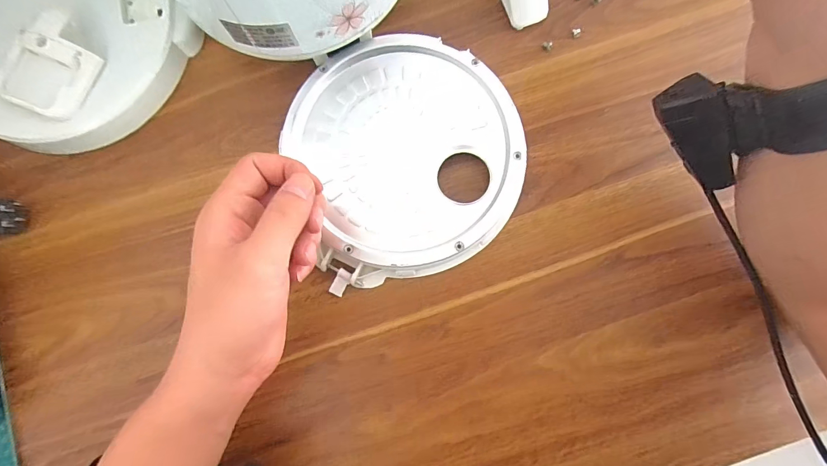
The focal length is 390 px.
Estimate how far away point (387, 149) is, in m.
0.300
